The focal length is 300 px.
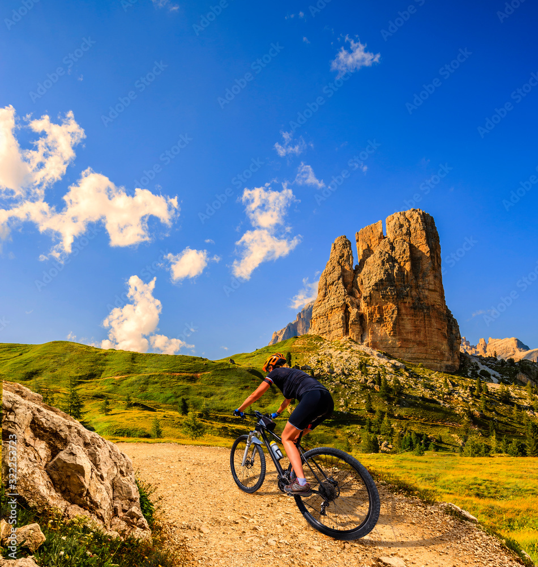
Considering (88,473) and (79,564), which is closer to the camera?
(79,564)

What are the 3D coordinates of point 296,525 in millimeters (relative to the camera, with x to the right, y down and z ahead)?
(645, 5681, 7051)

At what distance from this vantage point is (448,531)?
7.31 metres

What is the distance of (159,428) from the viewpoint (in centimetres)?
2939

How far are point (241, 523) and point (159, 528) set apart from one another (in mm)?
1866

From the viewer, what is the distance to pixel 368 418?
255 feet

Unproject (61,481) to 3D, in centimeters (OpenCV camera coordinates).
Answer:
(-379, 360, 548)

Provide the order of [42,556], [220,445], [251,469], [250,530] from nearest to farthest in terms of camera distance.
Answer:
[42,556] < [250,530] < [251,469] < [220,445]

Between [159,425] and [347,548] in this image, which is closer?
[347,548]

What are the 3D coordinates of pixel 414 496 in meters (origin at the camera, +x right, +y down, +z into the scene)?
(4.49, 6.54, 9.24)

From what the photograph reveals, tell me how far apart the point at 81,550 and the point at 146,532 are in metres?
2.11

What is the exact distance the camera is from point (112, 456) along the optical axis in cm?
699

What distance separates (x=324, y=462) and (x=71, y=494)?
502 cm

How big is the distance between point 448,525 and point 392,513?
4.34 ft

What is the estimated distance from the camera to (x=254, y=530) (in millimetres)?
6867

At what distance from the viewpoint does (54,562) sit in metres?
3.97

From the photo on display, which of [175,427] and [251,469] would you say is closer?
[251,469]

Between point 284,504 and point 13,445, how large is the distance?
6440 mm

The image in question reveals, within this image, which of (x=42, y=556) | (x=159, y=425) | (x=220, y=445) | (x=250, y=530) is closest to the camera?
(x=42, y=556)

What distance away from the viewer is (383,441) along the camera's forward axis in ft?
216

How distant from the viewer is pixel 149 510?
277 inches

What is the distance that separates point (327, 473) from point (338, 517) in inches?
40.1

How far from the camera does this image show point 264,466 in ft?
29.2
